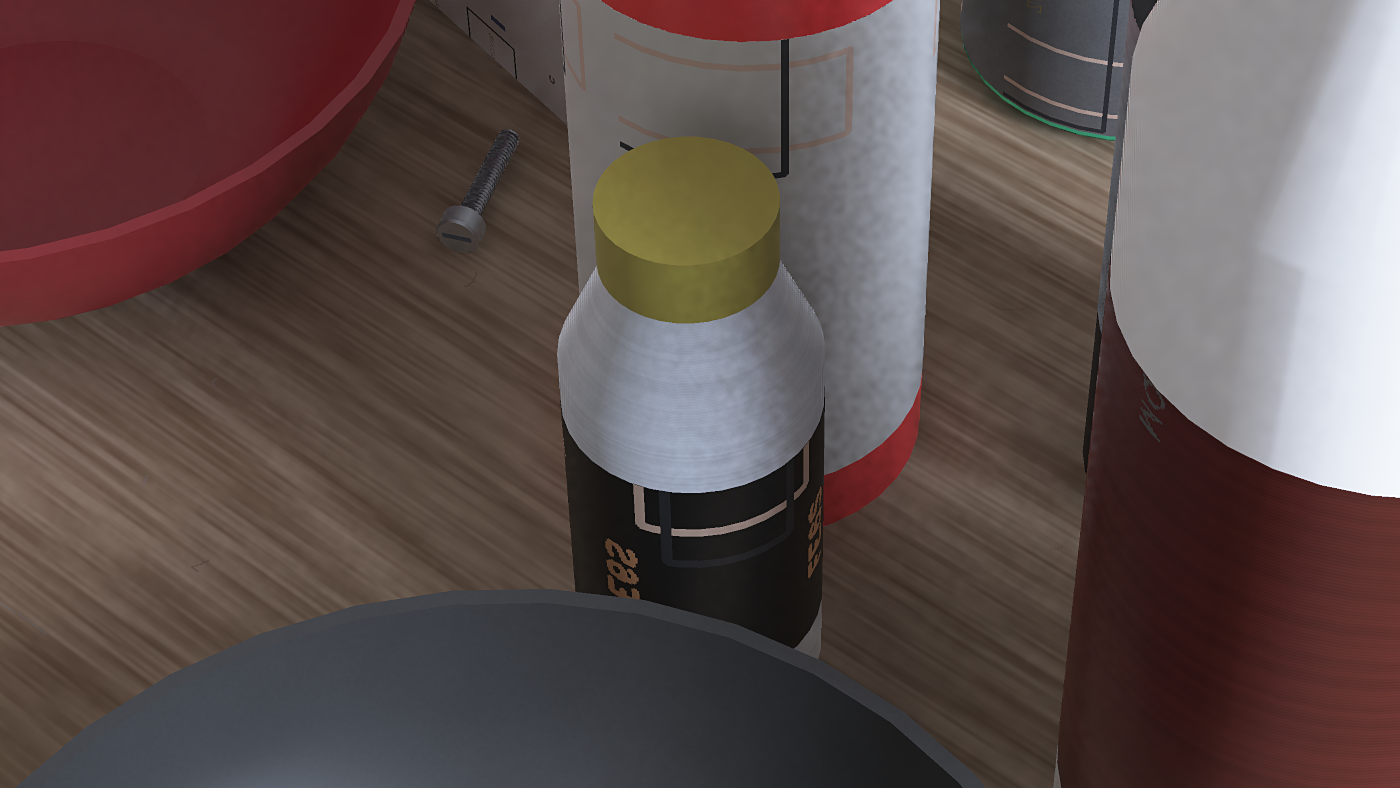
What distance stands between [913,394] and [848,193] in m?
0.072

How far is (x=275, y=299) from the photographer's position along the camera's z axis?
63.4 centimetres

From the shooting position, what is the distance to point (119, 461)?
0.604 meters

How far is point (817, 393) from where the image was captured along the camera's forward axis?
510 millimetres

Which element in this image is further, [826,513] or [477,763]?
[826,513]

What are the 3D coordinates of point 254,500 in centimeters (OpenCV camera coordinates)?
(-8.7, 2.1, 59.6)

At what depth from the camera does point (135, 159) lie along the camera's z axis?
0.658 m

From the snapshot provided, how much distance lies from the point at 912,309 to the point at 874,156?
0.165ft

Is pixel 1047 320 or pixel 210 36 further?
pixel 210 36

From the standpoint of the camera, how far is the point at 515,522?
1.939 feet

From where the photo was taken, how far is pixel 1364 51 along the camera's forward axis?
0.359m

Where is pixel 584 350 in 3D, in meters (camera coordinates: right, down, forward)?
(-0.019, -0.007, 0.503)

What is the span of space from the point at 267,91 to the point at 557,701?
20.5cm

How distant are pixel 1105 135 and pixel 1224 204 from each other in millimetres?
283

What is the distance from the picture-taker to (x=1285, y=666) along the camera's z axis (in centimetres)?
42.2

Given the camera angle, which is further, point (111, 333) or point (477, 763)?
point (111, 333)

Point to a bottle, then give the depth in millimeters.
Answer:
(696, 397), 495 millimeters

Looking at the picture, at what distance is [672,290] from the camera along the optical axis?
1.584 feet
